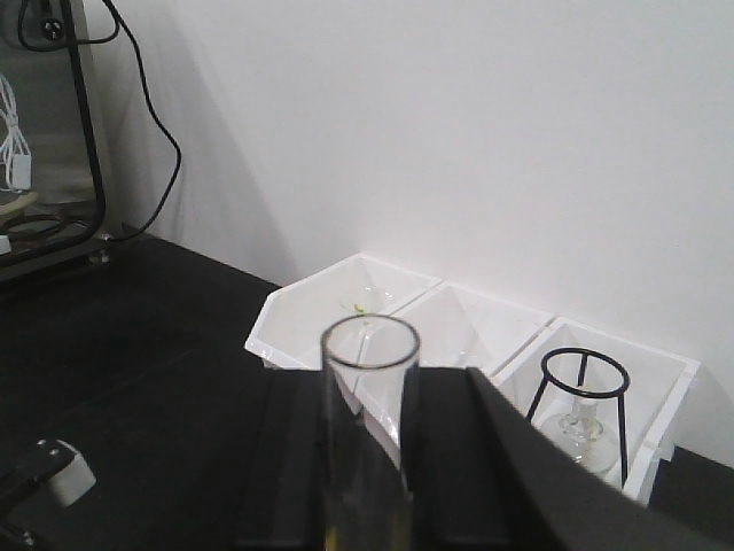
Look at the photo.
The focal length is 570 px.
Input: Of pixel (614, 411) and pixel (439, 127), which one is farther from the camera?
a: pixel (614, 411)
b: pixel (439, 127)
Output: b: pixel (439, 127)
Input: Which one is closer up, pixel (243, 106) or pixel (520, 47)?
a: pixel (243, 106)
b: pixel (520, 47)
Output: b: pixel (520, 47)
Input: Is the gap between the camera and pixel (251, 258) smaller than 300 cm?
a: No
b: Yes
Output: b: Yes
